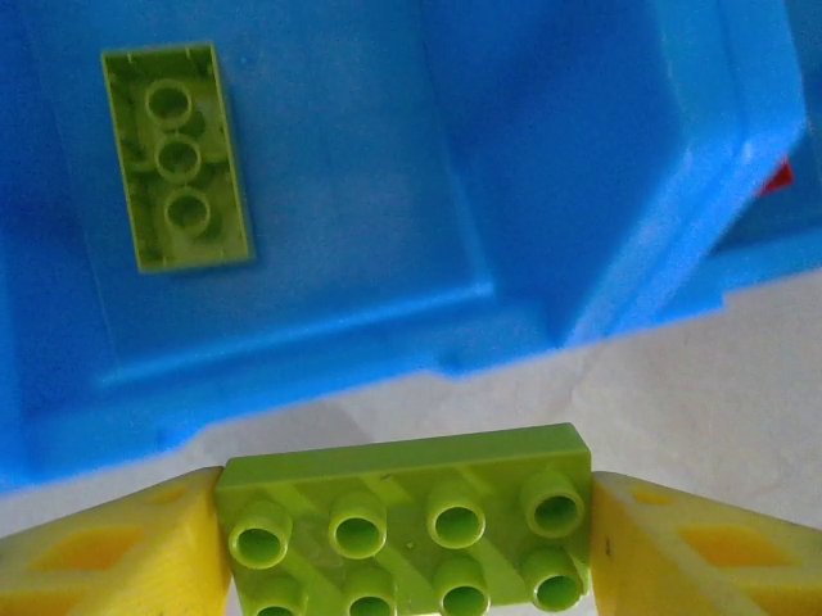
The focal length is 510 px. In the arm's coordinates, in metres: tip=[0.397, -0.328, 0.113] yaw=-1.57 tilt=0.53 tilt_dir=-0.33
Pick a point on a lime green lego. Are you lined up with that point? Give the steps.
Lime green lego: at (424, 507)
Going straight down, the gripper lands at: (407, 500)
Error right in the image ≈ 0.002 m
Error up in the image ≈ 0.001 m
Image right, in the arm's axes = (cos(yaw), sin(yaw)) = (cos(-1.57), sin(-1.57)) = (0.001, -1.000)
Image up, in the arm's axes = (-sin(yaw), cos(yaw)) = (1.000, 0.001)
Move = error right × image right + error up × image up = 0.002 × (0.001, -1.000) + 0.001 × (1.000, 0.001) = (0.001, -0.002) m
Goal = tip + move = (0.397, -0.328) + (0.001, -0.002) = (0.398, -0.330) m
Distance to move = √(0.001² + (-0.002)²) = 0.002 m
Lined up (within 0.02 m)? 0.002 < 0.02, so yes
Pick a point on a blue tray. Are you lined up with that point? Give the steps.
Blue tray: at (321, 353)
Going straight down, the gripper lands at: (407, 500)
Error right in the image ≈ -0.014 m
Error up in the image ≈ 0.026 m
Image right, in the arm's axes = (cos(yaw), sin(yaw)) = (cos(-1.57), sin(-1.57)) = (0.001, -1.000)
Image up, in the arm's axes = (-sin(yaw), cos(yaw)) = (1.000, 0.001)
Move = error right × image right + error up × image up = -0.014 × (0.001, -1.000) + 0.026 × (1.000, 0.001) = (0.026, 0.014) m
Goal = tip + move = (0.397, -0.328) + (0.026, 0.014) = (0.423, -0.314) m
Distance to move = √(0.026² + 0.014²) = 0.030 m
Lined up (within 0.02 m)? 0.030 ≥ 0.02, so no
